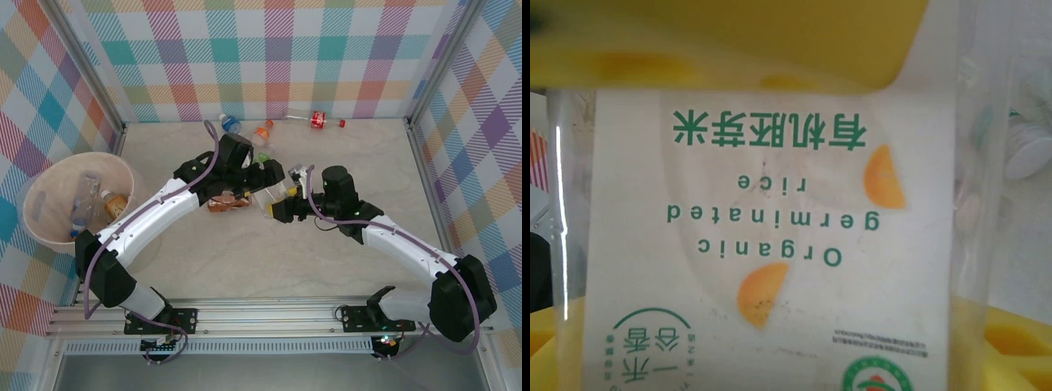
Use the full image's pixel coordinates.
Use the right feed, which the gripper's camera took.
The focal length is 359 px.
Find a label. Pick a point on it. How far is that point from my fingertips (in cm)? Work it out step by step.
Where the fingertips would meet: pixel (761, 308), depth ~ 9.3 cm
Label: pixel (770, 228), depth ~ 5.8 cm
Ahead = object depth - fingertip depth = 5.8 - 9.3 = -3.5 cm
Right of the fingertips ~ 0.1 cm
Down from the fingertips ~ -2.6 cm
Distance = sqrt(ahead**2 + right**2 + down**2) = sqrt((-3.5)**2 + 0.1**2 + (-2.6)**2) = 4.4 cm
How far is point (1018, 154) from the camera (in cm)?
24.7
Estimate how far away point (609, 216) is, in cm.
6.1
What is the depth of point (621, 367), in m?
0.060
